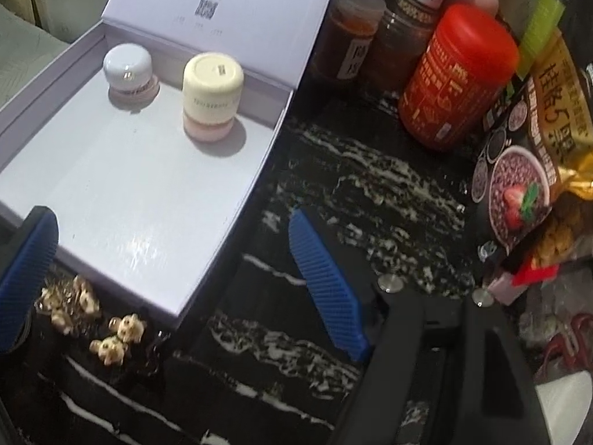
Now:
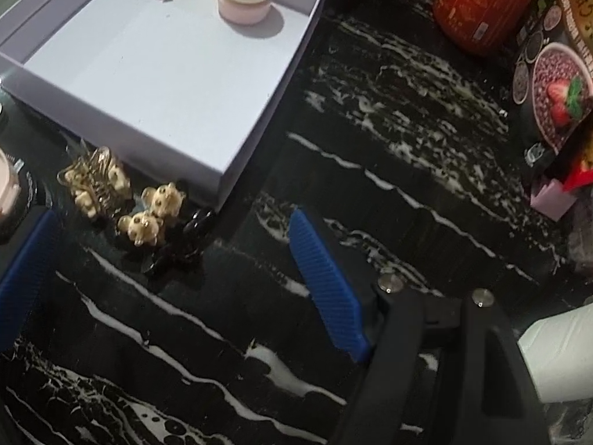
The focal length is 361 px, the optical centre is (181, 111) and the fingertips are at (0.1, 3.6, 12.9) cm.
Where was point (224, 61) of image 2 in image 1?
[186, 185]
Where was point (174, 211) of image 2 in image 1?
[137, 339]
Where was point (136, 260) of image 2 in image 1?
[106, 368]
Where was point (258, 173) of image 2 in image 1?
[213, 294]
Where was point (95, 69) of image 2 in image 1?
[64, 191]
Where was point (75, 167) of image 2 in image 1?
[50, 293]
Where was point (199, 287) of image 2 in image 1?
[160, 391]
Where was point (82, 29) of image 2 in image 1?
[53, 141]
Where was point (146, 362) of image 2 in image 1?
out of view
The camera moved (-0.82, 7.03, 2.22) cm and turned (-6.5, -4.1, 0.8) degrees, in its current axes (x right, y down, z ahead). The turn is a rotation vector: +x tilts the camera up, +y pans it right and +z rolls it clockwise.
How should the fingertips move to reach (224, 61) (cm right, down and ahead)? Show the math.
In image 1: (186, 185)
Lens distortion: small
Corrected for the turn = (186, 185) rotated by (6.5, 4.1, -0.8) degrees = (212, 143)
Disparity in y = 143 - 61 = 82 px
Pixels from centre = 143 - 111 = 32 px
Depth = (focal length * move down - pixels from centre * move ahead) / disparity = (361 * 7.03 - 32 * 2.22) / 82 = (2537.83 - 71.04) / 82 = 2466.79 / 82 = 30.1 cm
Right of the camera = (x - centre x) * depth / focal length = (224 - 181) * 30.1 / 361 = 3.6 cm
Down from the camera = (y - centre y) * depth / focal length = (61 - 111) * 30.1 / 361 = -4.2 cm
From the fingertips = (right, down, depth) - fingertips = (3.6, -4.2, 30.1) - (0.1, 3.6, 12.9) = (3.5, -7.8, 17.2) cm
Is that point where the fingertips would close? no
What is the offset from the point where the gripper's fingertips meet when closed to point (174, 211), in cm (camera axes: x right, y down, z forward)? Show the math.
In image 1: (137, 339)
Lens distortion: too large to triangulate
Depth by eye: about 19.8 cm
Right of the camera: about -0.4 cm
Down from the camera: about 5.7 cm
From the fingertips = (right, down, depth) - fingertips = (-0.4, 5.7, 19.8) - (0.1, 3.6, 12.9) = (-0.5, 2.1, 6.9) cm
Is that point where the fingertips would close? no
